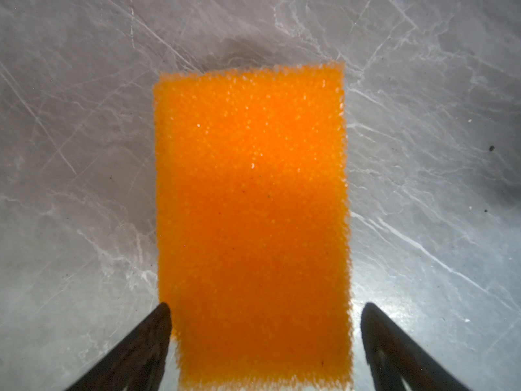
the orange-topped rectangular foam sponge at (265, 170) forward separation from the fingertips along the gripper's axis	1.7 centimetres
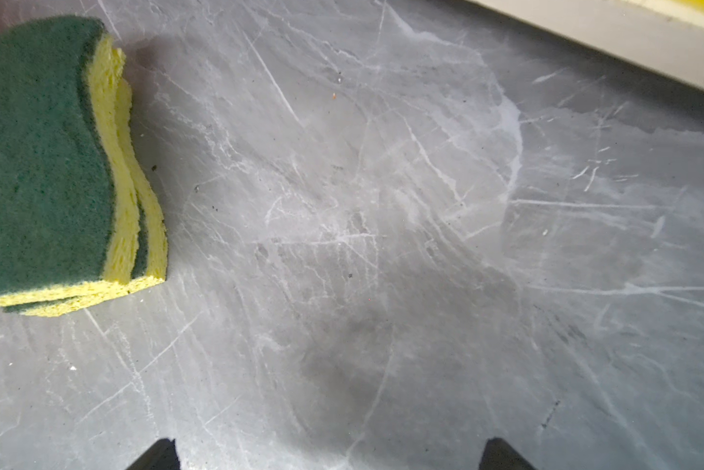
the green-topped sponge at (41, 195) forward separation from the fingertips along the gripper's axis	6.4 centimetres
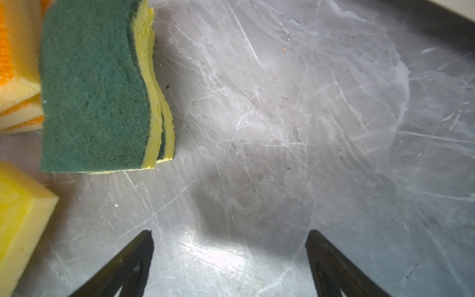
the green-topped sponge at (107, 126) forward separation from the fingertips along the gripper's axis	2.9 centimetres
